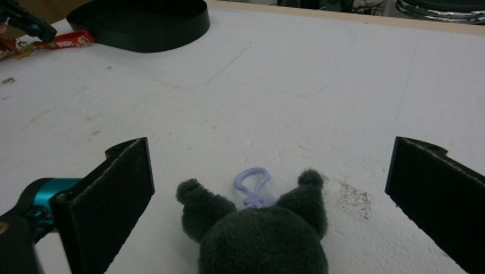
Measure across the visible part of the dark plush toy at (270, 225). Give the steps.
Real span ≈ 7.9 cm
Edges: (186, 232), (325, 221)
Span in pixels = √((325 - 186)² + (232 - 221)²) = 139 px
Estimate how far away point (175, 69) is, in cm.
33.3
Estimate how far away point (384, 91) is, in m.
0.251
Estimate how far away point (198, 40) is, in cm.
38.7
